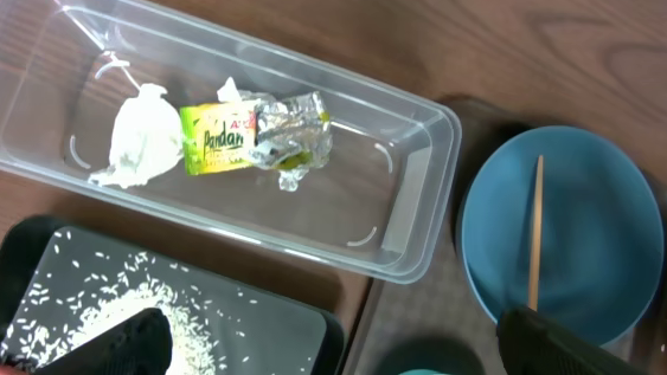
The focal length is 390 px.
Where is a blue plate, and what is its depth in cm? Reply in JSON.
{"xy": [602, 256], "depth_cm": 38.4}
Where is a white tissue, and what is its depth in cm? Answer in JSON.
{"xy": [146, 137], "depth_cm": 30.2}
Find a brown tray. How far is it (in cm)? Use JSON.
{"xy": [425, 324], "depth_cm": 36.5}
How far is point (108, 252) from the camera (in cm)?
32.5
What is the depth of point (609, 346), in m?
0.392
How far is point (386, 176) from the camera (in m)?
0.373
